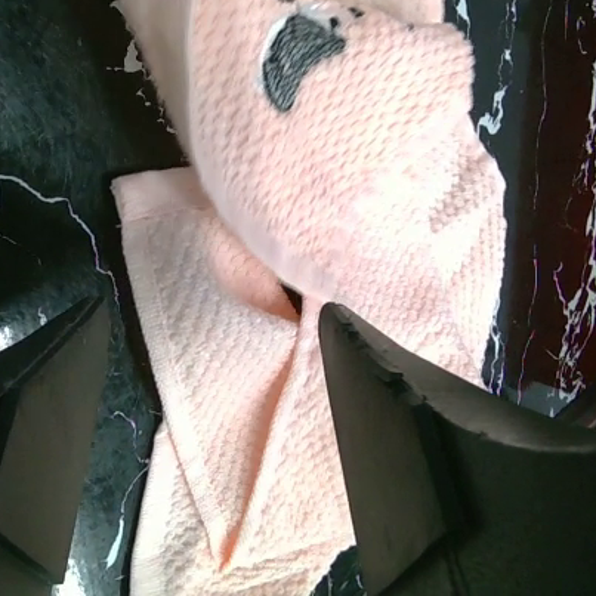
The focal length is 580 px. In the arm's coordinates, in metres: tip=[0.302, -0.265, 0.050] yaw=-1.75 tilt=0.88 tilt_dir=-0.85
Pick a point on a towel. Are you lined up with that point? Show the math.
Towel: pixel (283, 8)
Spot straight below the gripper: (147, 289)
Gap right in the picture ~ 0.037 m
Gap up in the picture ~ 0.083 m
Picture right, in the arm's axes = (cos(yaw), sin(yaw)) = (cos(-1.75), sin(-1.75)) = (-0.178, -0.984)
Picture up, in the arm's axes = (-sin(yaw), cos(yaw)) = (0.984, -0.178)
Move = gap right * picture right + gap up * picture up = 0.037 * (-0.178, -0.984) + 0.083 * (0.984, -0.178) = (0.075, -0.051) m
Goal = tip + move = (0.302, -0.265) + (0.075, -0.051) = (0.377, -0.316) m
Distance to move = sqrt(0.075**2 + (-0.051)**2) = 0.091 m
Lined up (within 0.02 m)? 0.091 >= 0.02, so no
